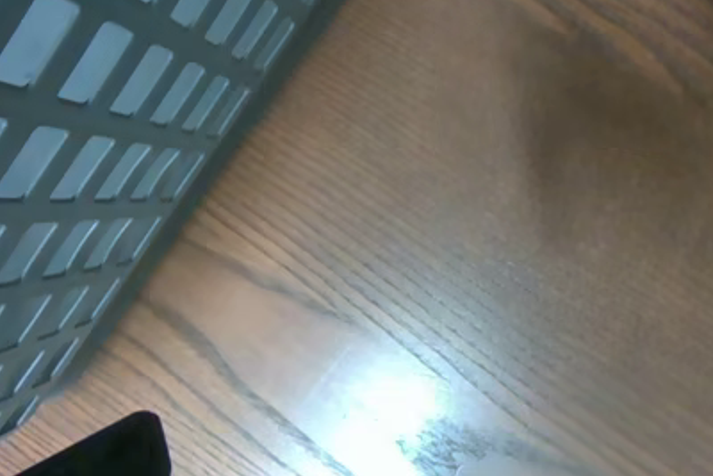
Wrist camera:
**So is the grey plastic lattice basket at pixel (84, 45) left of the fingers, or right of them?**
left

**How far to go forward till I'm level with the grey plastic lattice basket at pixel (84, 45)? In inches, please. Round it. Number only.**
4

